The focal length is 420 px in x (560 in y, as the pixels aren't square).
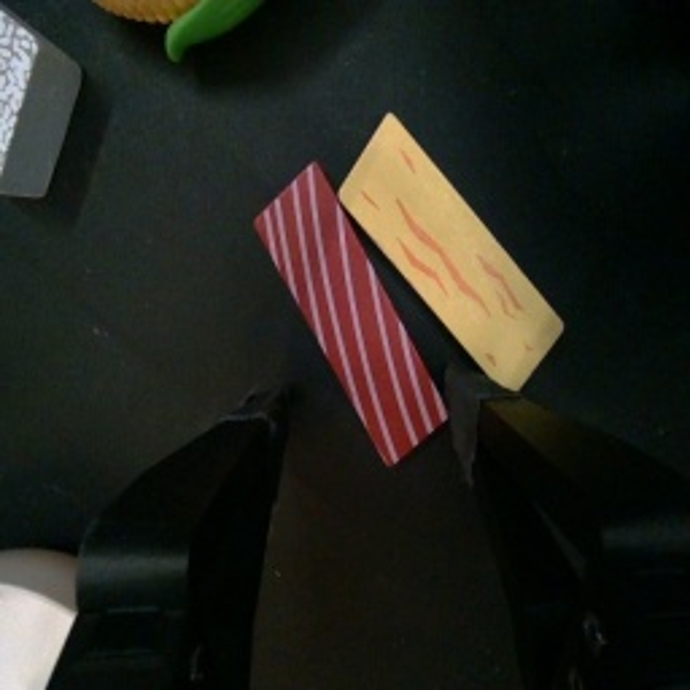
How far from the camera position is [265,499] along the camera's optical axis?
0.120 metres

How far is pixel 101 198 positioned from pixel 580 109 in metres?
0.162

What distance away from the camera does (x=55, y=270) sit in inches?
6.01

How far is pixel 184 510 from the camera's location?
0.077 m

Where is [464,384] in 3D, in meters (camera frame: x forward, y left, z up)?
(0.129, -0.037, -0.009)

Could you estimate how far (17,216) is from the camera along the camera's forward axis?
0.151 m

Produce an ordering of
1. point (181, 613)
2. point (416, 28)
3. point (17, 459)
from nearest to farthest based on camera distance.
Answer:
point (181, 613) → point (416, 28) → point (17, 459)

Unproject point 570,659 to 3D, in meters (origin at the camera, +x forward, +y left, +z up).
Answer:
(0.081, -0.044, -0.046)

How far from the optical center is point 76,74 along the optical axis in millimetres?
138

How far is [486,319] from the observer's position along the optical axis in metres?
0.139

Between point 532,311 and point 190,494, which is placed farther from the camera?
point 532,311

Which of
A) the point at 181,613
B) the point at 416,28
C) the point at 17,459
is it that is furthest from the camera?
the point at 17,459

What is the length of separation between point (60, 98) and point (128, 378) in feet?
0.240

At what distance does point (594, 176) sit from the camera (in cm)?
13.4

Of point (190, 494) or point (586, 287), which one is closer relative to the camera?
point (190, 494)

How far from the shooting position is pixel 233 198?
14.4cm

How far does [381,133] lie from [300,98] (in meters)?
0.028

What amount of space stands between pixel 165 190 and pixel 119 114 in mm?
24

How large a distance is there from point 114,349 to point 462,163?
0.433ft

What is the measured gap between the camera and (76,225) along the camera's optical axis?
150mm

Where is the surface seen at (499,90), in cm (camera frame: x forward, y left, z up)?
(13.3, -4.9, 6.1)

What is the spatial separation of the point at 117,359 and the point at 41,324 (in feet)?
0.100

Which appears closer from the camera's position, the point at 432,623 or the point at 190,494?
the point at 190,494
